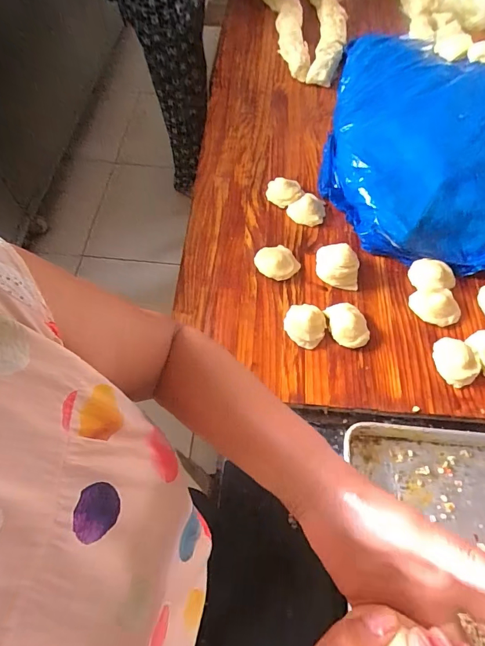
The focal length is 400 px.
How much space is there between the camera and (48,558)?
0.221 metres

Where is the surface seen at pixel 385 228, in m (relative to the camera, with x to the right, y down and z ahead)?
(0.286, -0.189, 0.791)

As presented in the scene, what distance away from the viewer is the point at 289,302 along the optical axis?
30.65 inches

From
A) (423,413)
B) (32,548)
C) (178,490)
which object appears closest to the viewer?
(32,548)

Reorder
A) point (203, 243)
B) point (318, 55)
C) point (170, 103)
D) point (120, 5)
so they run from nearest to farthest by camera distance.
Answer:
1. point (203, 243)
2. point (318, 55)
3. point (120, 5)
4. point (170, 103)

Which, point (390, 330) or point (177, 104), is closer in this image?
point (390, 330)

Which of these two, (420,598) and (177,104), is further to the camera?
(177,104)

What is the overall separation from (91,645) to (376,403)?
0.549m

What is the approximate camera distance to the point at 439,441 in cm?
66.3

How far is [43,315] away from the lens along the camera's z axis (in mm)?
238

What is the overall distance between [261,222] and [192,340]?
57.1cm

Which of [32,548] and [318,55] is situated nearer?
[32,548]

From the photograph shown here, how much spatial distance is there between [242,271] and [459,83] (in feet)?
2.245

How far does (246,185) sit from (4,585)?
84.3 cm

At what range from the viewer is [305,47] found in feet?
3.348

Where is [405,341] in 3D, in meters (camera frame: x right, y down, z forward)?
(0.304, 0.035, 0.738)

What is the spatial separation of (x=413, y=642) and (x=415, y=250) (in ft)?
2.360

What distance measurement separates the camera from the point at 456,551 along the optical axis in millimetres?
197

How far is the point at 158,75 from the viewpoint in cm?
141.8

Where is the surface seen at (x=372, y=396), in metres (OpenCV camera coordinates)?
(0.224, 0.127, 0.682)

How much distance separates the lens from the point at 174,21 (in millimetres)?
1254

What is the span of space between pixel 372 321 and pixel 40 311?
2.064ft

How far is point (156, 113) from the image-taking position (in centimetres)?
159.7
